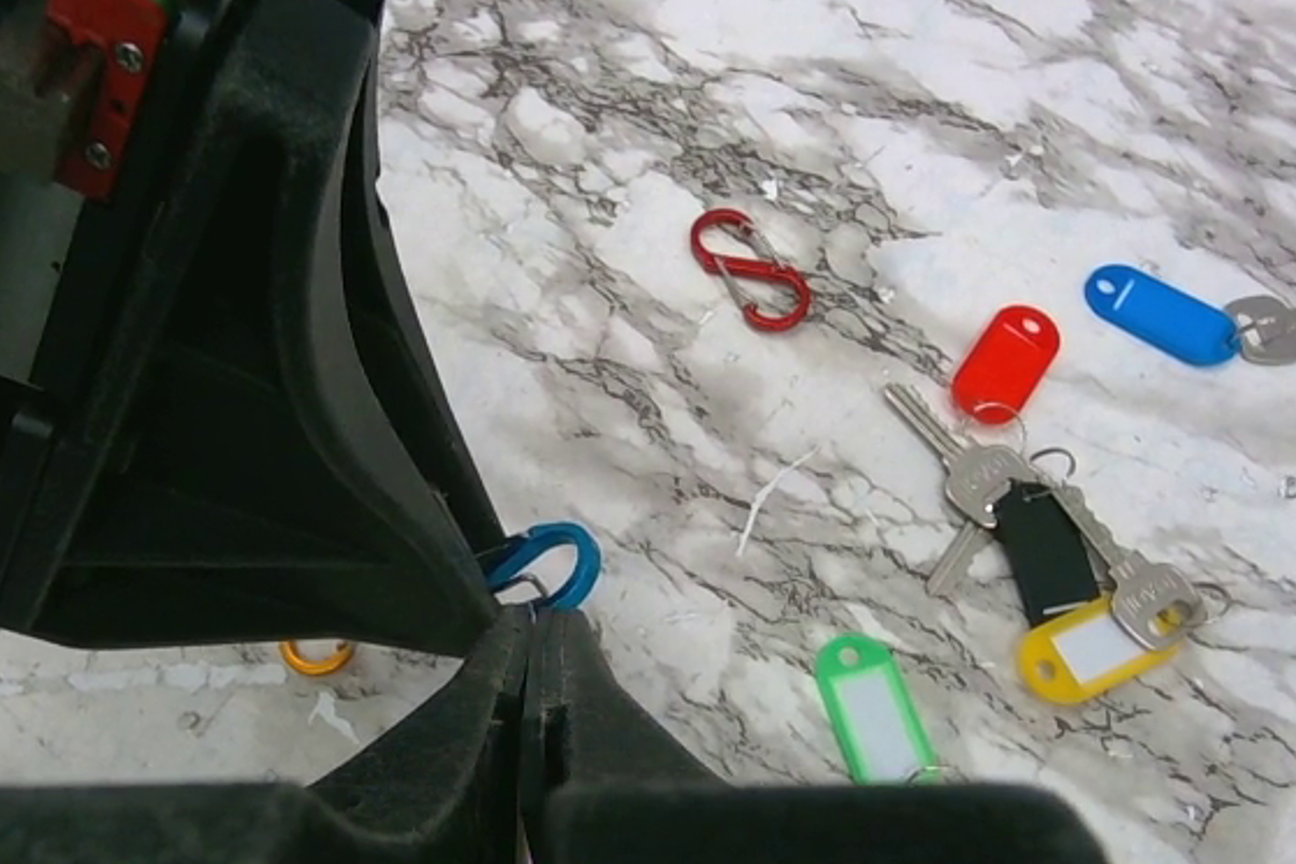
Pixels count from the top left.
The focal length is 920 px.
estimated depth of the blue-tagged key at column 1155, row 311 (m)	0.288
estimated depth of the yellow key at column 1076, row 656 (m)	0.246
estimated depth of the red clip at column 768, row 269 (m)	0.294
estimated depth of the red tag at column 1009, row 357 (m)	0.282
